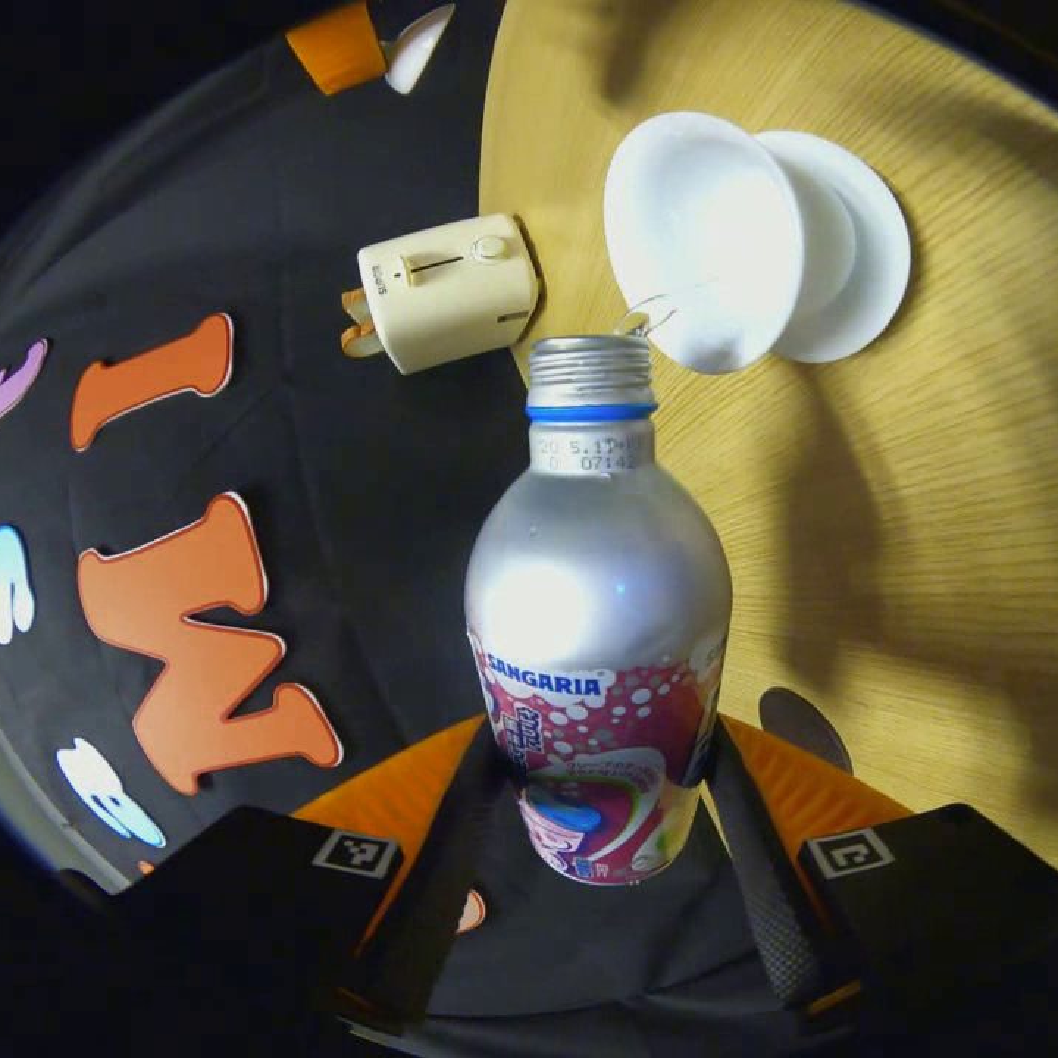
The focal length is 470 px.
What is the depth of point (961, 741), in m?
0.124
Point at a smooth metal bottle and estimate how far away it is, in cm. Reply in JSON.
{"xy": [597, 585], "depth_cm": 8.6}
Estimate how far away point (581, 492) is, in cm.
9.2
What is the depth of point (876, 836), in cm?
6.1
